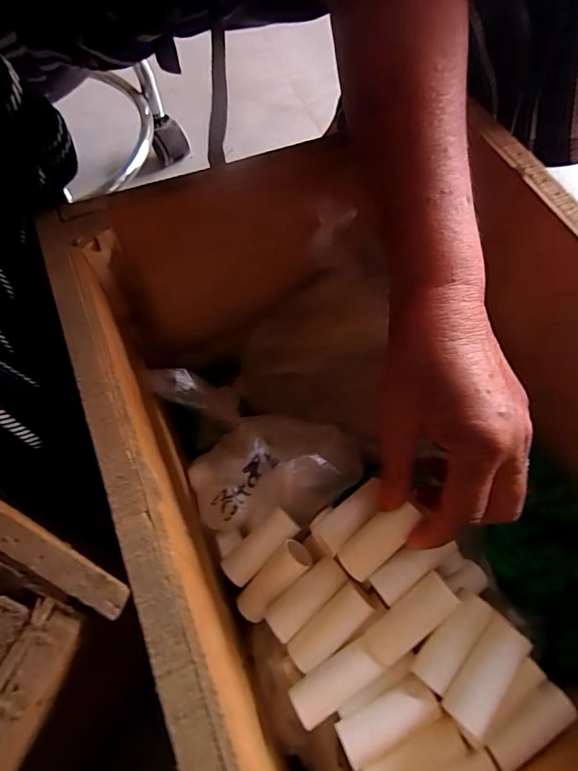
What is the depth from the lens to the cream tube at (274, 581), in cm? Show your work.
Edge pixels: (304, 546), (242, 615)
Real size parallel to the image plane ≈ 6.1 cm
Size in the image = sqrt((304 - 242)^2 + (615 - 546)^2) = 93 px
Focal length ≈ 440 px
Distance = focal length * real size / size in the image = 440 * 6.1 / 93 = 28.9 cm
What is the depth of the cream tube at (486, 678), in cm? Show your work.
Edge pixels: (513, 627), (458, 726)
Real size parallel to the image plane ≈ 6.1 cm
Size in the image = sqrt((513 - 458)^2 + (726 - 627)^2) = 113 px
Distance = focal length * real size / size in the image = 440 * 6.1 / 113 = 23.8 cm
